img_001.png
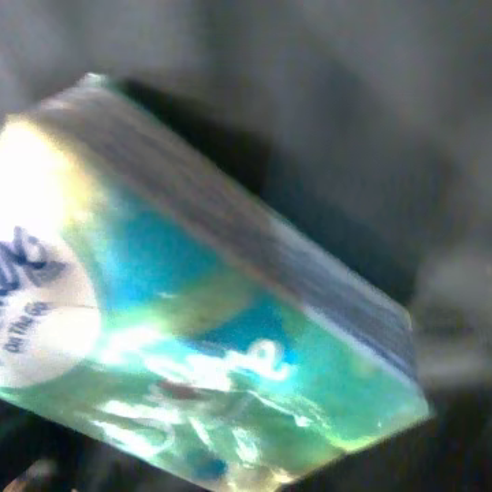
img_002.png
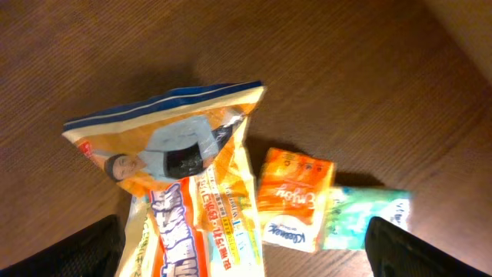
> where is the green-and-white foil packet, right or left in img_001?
Left.
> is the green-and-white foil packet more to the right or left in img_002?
Right.
